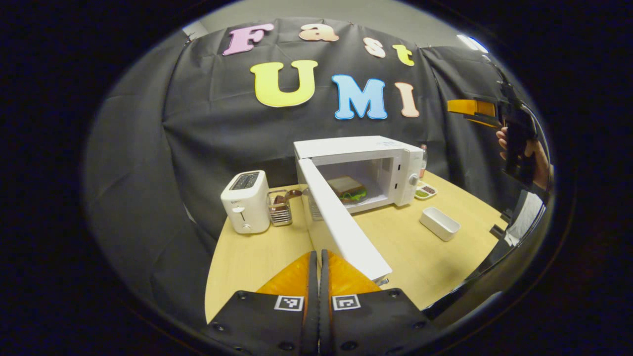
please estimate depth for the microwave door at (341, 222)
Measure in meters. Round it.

Approximately 0.18 m.

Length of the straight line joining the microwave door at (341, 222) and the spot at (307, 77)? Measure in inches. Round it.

About 32 in apart.

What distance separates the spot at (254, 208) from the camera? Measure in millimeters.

It's roughly 454 mm from the lens.

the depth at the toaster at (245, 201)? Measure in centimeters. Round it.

The depth is 43 cm.

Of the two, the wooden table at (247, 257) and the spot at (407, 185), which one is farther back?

That would be the spot at (407, 185).

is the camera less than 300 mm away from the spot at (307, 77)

nope

